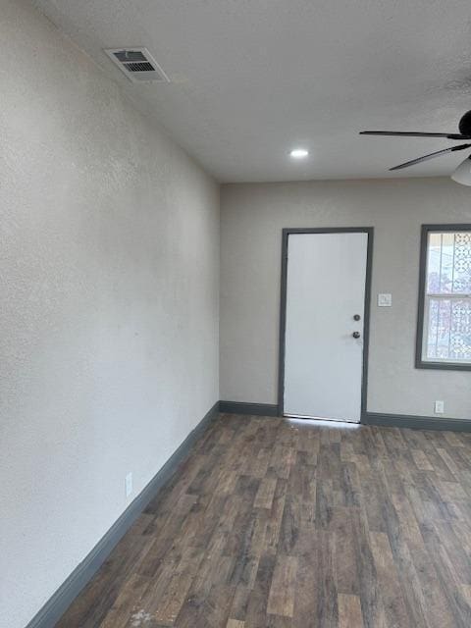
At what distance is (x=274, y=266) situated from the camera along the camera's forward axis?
4449mm

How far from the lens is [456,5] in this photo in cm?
153

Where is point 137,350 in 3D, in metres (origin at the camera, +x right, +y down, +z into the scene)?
(-0.62, 0.23, 2.57)

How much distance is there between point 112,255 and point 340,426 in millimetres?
3105

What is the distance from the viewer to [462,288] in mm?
4082

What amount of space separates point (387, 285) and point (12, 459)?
371 centimetres

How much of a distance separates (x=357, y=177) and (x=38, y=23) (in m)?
3.21

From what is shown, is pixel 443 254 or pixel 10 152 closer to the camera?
pixel 10 152

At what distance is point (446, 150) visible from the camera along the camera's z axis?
2.21 meters

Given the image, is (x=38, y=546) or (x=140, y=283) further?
(x=140, y=283)

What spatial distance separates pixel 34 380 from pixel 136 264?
1.07 meters

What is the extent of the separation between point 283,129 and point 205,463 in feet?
8.67

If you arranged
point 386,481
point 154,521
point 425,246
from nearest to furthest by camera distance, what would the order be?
point 154,521, point 386,481, point 425,246

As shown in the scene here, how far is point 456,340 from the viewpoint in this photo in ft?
13.6

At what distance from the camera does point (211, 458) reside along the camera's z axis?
348cm

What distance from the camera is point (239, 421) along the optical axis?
442 cm

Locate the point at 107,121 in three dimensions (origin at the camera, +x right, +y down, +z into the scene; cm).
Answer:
(-68, -102, 216)

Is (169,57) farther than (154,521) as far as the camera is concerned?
No

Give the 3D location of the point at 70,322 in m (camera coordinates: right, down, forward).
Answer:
(-0.76, 0.04, 1.87)

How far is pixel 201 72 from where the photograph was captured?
206 cm

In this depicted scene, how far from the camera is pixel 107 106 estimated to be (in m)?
2.15

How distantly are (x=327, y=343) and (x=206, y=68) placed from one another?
9.95 feet

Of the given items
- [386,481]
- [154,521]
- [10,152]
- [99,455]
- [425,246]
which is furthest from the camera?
[425,246]
